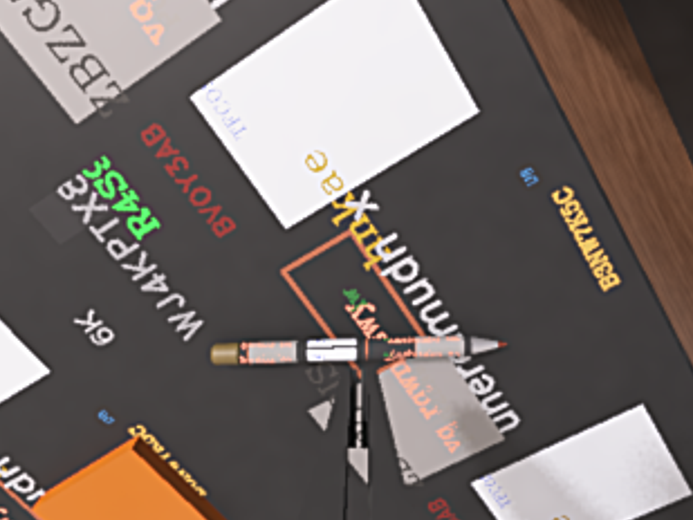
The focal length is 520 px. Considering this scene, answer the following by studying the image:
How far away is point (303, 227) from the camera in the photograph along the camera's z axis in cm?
18.9

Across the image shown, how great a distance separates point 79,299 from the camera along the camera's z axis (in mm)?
206

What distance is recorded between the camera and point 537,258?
0.190 meters

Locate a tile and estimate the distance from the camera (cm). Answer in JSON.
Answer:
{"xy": [131, 514], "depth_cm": 24.1}

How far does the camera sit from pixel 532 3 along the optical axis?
26.78 inches

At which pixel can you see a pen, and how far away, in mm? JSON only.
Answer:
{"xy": [350, 350], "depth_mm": 201}
